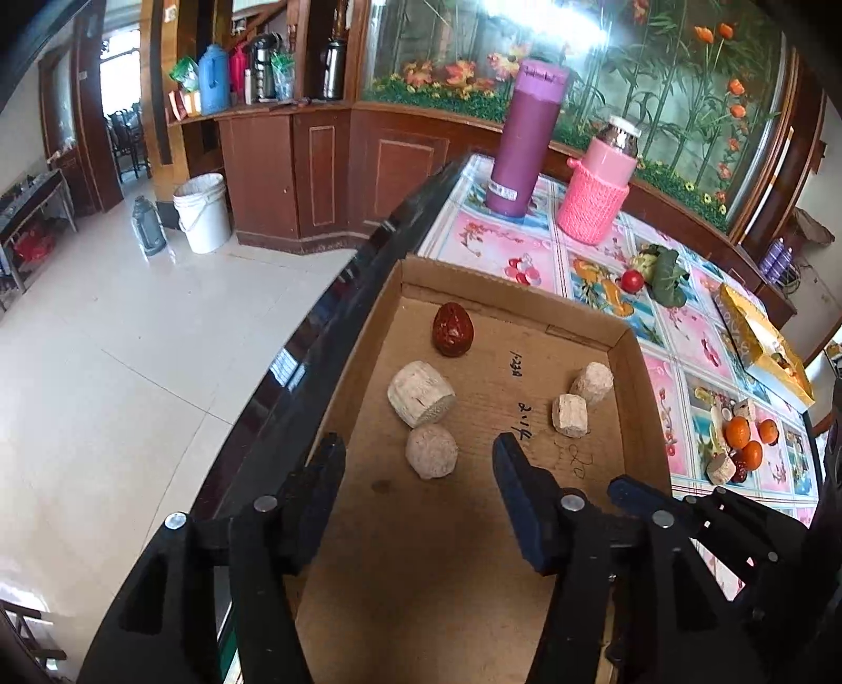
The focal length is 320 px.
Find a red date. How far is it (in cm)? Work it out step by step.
Position in the image: (452, 329)
Endpoints: (432, 326), (474, 333)
Apparent size = sqrt((474 - 432)^2 + (333 - 326)^2) = 43 px
Real size: about 3.0 cm
Distance from the camera = focal length * real size / apparent size = 320 * 3.0 / 43 = 22.3 cm
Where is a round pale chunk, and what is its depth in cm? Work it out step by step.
Position in the image: (431, 451)
Endpoints: (406, 460), (455, 444)
Apparent size = sqrt((455 - 406)^2 + (460 - 444)^2) = 52 px
Real size: about 2.7 cm
Distance from the camera = focal length * real size / apparent size = 320 * 2.7 / 52 = 16.6 cm
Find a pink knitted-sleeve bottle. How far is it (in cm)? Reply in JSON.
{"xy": [600, 183], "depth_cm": 31.9}
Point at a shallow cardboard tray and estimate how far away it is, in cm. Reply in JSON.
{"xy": [626, 368], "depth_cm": 22.9}
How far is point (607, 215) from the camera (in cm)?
35.0
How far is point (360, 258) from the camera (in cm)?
30.1
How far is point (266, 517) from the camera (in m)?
0.07
